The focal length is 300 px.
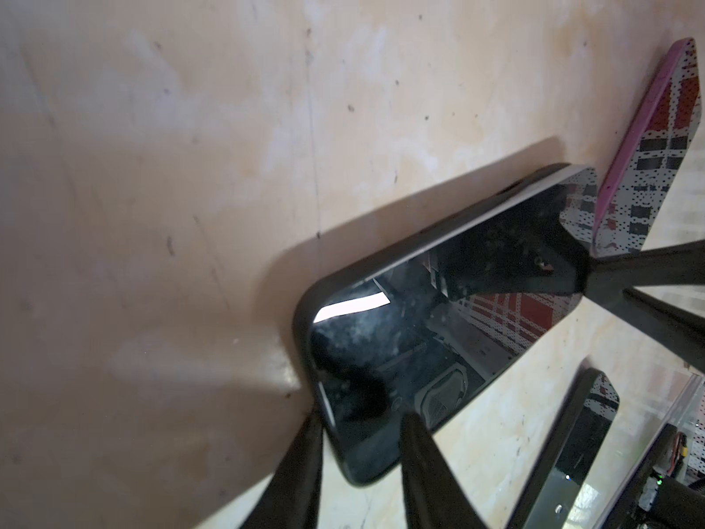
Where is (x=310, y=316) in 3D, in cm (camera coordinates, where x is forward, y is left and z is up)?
(8.1, 1.1, -1.3)

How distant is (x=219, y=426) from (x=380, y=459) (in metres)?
0.052

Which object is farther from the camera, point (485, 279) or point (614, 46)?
point (614, 46)

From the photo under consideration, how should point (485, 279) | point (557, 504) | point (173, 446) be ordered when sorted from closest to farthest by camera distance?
point (173, 446)
point (485, 279)
point (557, 504)

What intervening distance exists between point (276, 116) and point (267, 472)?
0.316 feet

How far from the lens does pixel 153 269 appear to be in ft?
0.223

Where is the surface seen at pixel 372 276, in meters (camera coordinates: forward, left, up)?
(0.085, -0.006, -0.003)

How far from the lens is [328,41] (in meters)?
0.076

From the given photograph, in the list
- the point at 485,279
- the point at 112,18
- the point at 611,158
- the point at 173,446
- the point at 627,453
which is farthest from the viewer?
the point at 627,453

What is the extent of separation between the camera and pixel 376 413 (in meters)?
0.095

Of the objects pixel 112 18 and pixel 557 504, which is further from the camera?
pixel 557 504

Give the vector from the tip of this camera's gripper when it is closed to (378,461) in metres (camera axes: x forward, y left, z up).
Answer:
(0.005, -0.006, -0.012)

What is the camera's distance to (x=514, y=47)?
11.0 cm

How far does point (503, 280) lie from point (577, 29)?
4.42 inches

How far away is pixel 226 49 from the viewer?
0.215 ft

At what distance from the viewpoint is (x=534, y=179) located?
12.0 cm

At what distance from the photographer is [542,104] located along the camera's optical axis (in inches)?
4.90

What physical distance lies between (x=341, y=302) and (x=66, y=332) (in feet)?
0.193

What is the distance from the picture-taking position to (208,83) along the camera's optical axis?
6.5 centimetres

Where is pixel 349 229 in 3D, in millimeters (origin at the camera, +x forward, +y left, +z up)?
(90, 1, 10)

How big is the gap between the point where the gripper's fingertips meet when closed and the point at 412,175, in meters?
0.079

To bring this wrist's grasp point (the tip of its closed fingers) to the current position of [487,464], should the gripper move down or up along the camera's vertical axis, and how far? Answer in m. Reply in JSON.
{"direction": "down", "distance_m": 0.053}

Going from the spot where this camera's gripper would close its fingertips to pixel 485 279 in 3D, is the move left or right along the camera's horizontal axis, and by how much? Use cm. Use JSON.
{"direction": "right", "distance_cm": 4.7}

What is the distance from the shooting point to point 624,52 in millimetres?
154

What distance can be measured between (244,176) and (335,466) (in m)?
0.096

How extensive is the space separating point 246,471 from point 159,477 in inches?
0.87

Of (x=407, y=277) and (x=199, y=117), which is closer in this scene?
(x=199, y=117)
